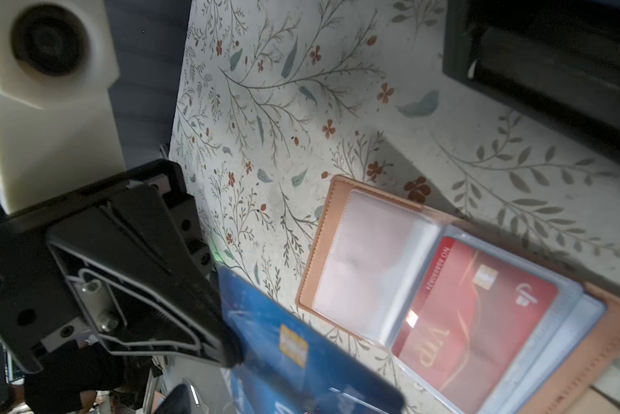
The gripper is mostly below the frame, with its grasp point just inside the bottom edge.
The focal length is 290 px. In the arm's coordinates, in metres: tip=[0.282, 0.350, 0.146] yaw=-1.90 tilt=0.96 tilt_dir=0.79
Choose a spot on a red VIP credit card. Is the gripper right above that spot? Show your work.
Red VIP credit card: pixel (479, 306)
Spot straight below the gripper: (446, 317)
Gap right in the image ≈ 0.015 m
Gap up in the image ≈ 0.011 m
Image right, in the arm's axes = (cos(yaw), sin(yaw)) = (cos(-1.90), sin(-1.90)) = (-0.323, -0.946)
Image up, in the arm's axes = (-sin(yaw), cos(yaw)) = (0.946, -0.323)
Move = gap right × image right + gap up × image up = 0.015 × (-0.323, -0.946) + 0.011 × (0.946, -0.323) = (0.006, -0.018) m
Target = tip + move = (0.282, 0.350) + (0.006, -0.018) = (0.288, 0.332) m
Length of the move = √(0.006² + (-0.018)²) = 0.019 m
Lined up (within 0.02 m)? 0.019 < 0.02, so yes
